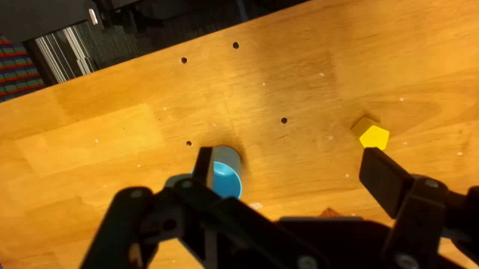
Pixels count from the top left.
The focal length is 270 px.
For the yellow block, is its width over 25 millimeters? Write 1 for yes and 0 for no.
1
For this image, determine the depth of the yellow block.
392 millimeters
